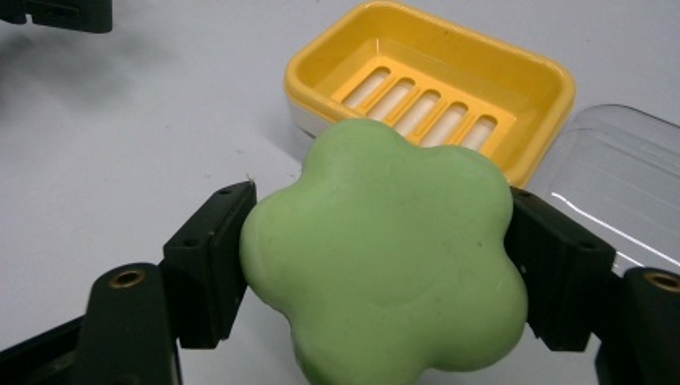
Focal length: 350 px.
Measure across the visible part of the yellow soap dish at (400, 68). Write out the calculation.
Physical span ≈ 13.3 cm
Edge pixels: (297, 54), (563, 120)
Span in pixels = √((563 - 297)² + (120 - 54)²) = 274 px
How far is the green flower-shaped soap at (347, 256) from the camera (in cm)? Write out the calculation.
Physical span ≈ 5.0 cm
Edge pixels: (246, 272), (505, 232)
Span in pixels = √((505 - 246)² + (272 - 232)²) = 262 px
Depth = focal length · physical span / span in pixels = 350 · 5.0 / 262 = 6.7 cm
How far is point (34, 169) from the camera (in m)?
0.203
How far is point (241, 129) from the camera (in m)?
0.210
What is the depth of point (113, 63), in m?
0.250
